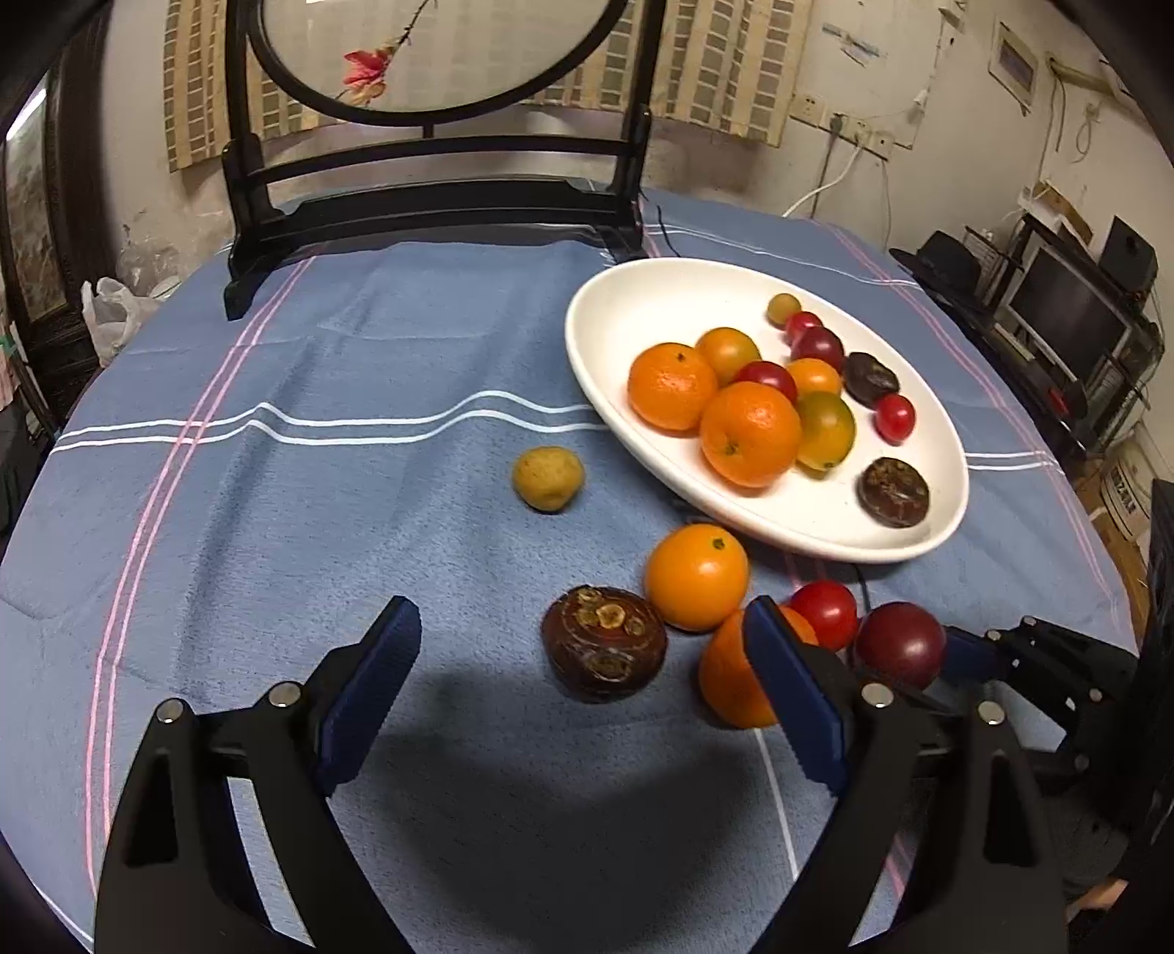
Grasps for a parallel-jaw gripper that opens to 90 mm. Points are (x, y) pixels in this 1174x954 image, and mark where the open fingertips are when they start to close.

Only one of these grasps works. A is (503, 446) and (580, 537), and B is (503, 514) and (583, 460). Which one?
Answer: A

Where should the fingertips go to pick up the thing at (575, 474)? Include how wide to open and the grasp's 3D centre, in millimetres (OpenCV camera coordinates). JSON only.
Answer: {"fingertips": [[517, 451], [577, 524]], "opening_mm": 45, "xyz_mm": [-15, 1, 188]}

